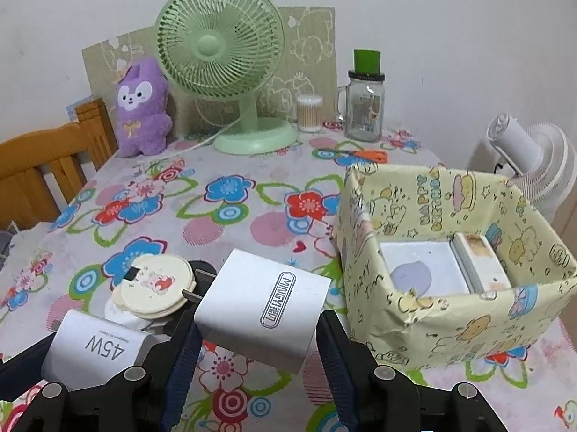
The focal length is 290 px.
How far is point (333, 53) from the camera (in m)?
0.53
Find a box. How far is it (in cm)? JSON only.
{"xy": [472, 327], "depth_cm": 13.0}
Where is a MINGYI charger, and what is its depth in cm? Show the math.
Location: (262, 308)
Endpoints: (207, 292), (315, 328)
Size in pixels = √((315 − 207)² + (328 − 292)²) = 114 px
True size ≈ 4.4 cm
Depth = focal length × true size / size in pixels = 290 × 4.4 / 114 = 11.2 cm
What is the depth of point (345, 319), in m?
0.24
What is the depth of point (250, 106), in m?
0.51
